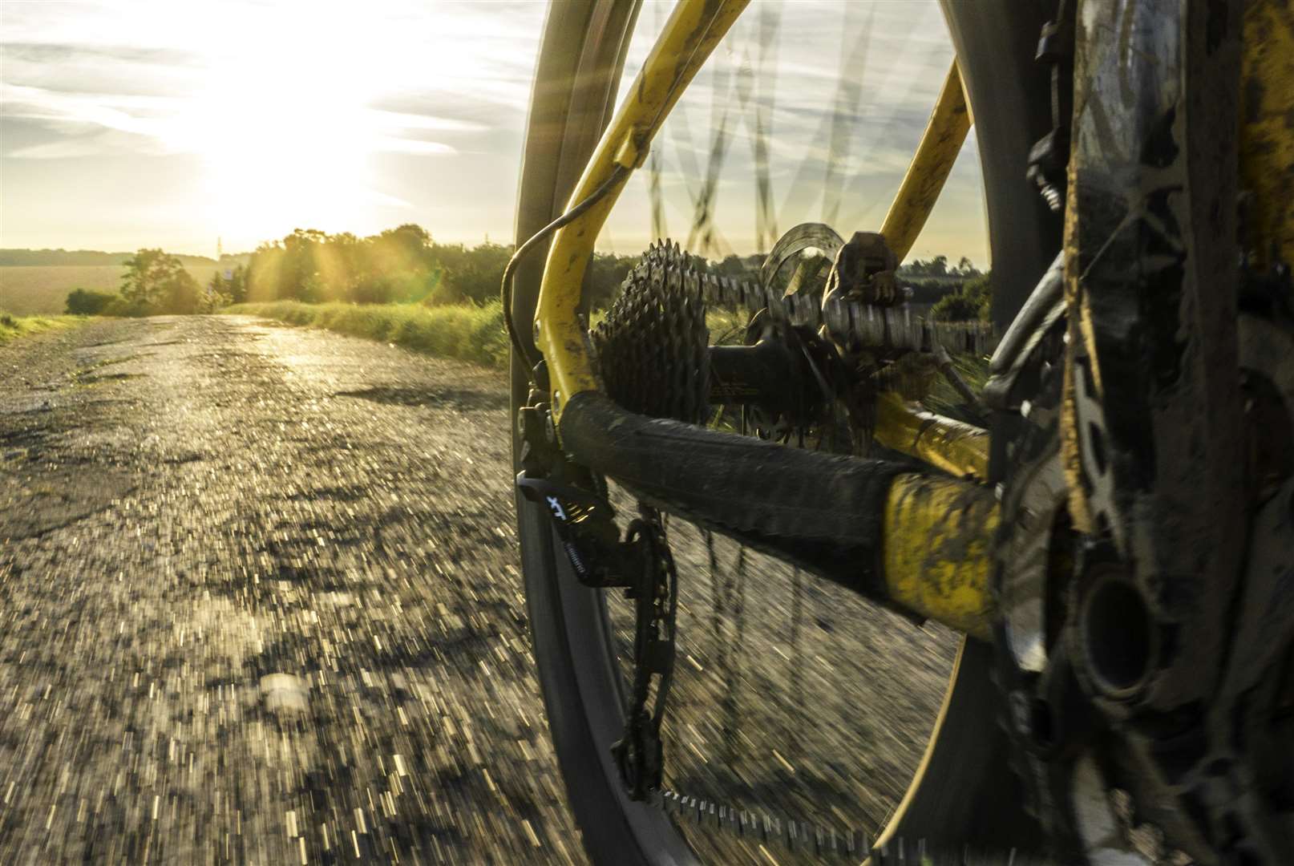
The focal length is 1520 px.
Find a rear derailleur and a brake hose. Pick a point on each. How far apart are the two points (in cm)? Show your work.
Rear derailleur: pixel (613, 570), depth ≈ 66.1 cm
Brake hose: pixel (536, 242), depth ≈ 72.0 cm
Gap across the image ≈ 15.5 cm
Depth gap = 72.0 - 66.1 = 5.9 cm
Total distance = sqrt(gap across the image^2 + depth gap^2) = sqrt(15.5^2 + 5.9^2) = 16.6 cm
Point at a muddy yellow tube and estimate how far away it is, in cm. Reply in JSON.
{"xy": [941, 550], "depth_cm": 45.8}
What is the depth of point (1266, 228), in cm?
41.0
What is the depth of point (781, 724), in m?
0.893
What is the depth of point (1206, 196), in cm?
40.0
